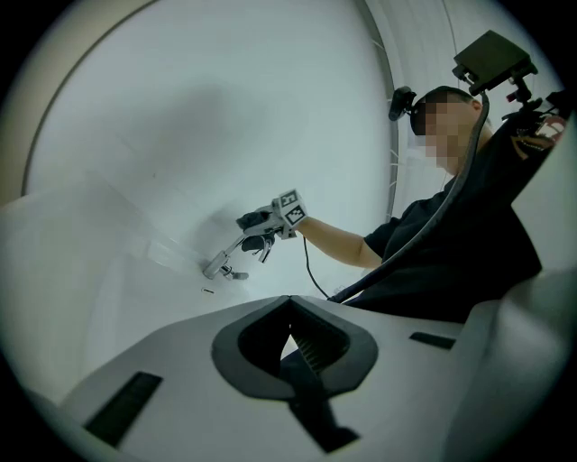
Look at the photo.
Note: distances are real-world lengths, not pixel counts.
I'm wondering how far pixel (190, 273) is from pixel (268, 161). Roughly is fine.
50 cm
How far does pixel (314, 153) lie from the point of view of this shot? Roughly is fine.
60 cm
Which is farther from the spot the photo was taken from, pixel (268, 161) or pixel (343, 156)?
pixel (343, 156)
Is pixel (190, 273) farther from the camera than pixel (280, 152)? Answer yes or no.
no
